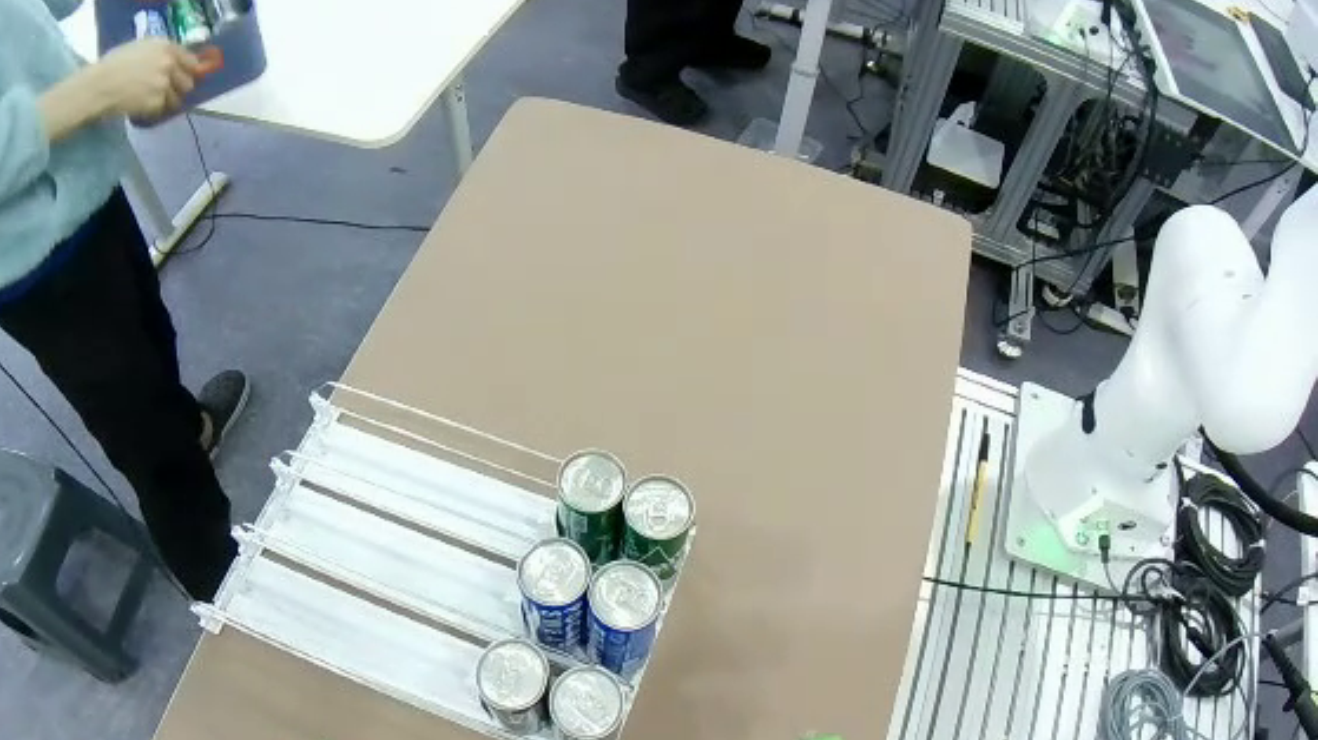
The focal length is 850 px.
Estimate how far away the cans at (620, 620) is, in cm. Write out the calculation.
Physical size ≈ 4.7 cm
Edge pixels: (588, 620), (656, 620)
Size in the image = 656 - 588 = 68 px
Distance = focal length × physical size / size in the image = 850 × 4.7 / 68 = 58.8 cm
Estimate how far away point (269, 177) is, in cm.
222.9
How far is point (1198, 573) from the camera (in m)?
0.831
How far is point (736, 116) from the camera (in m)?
2.301
